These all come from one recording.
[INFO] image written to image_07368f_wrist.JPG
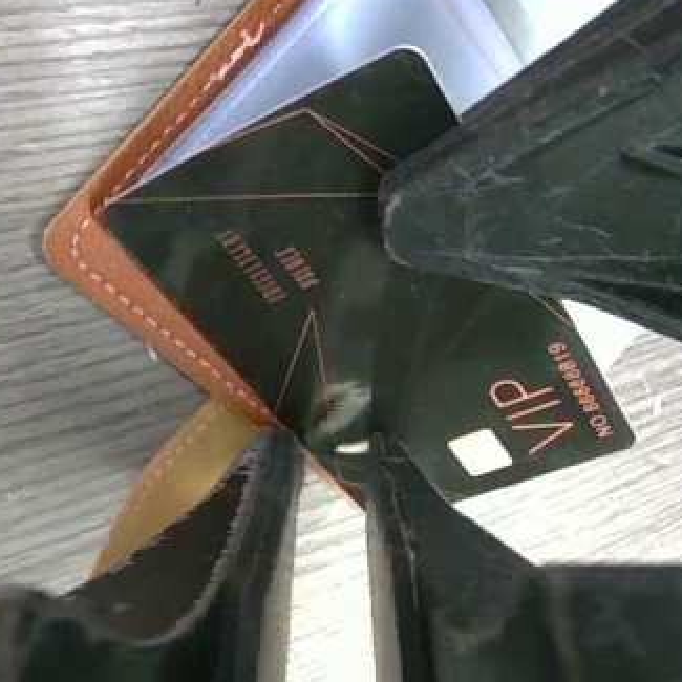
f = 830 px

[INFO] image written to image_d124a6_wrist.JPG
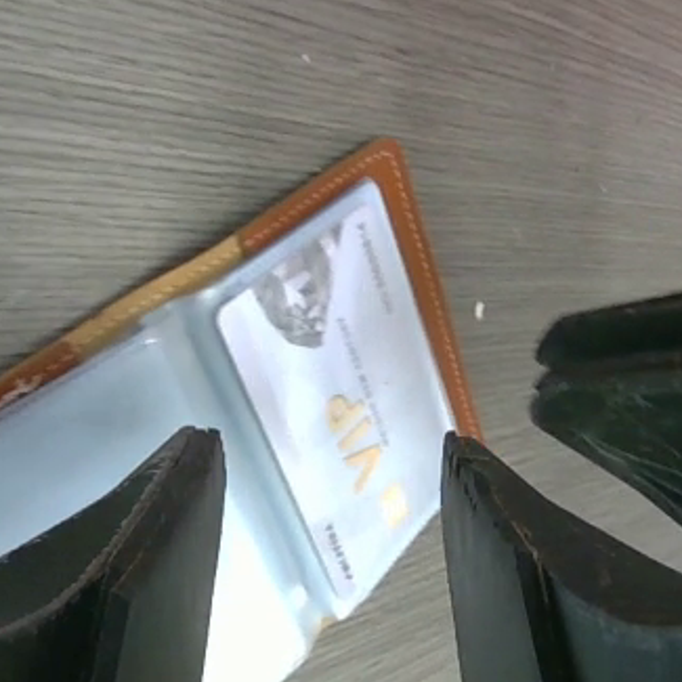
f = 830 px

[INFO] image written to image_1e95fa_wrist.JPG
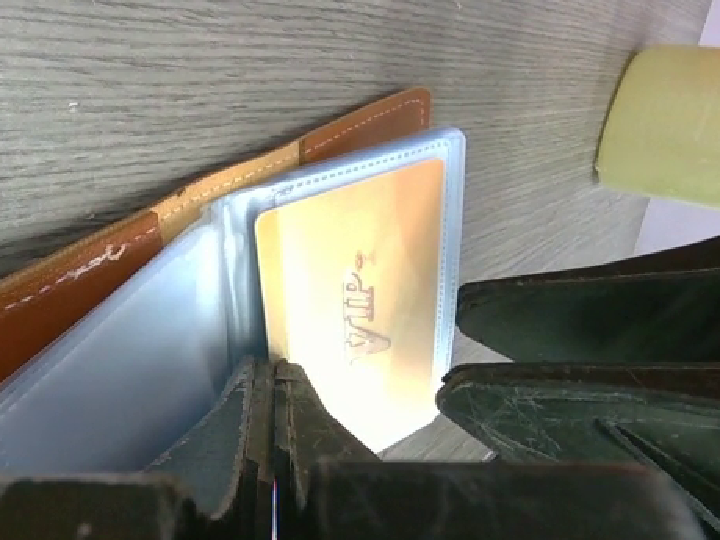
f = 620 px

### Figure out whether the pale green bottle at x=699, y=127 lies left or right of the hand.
right

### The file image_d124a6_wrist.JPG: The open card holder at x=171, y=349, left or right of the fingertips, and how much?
left: 3.2 cm

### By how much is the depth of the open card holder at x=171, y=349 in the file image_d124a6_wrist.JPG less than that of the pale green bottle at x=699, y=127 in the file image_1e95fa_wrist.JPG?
14.7 cm

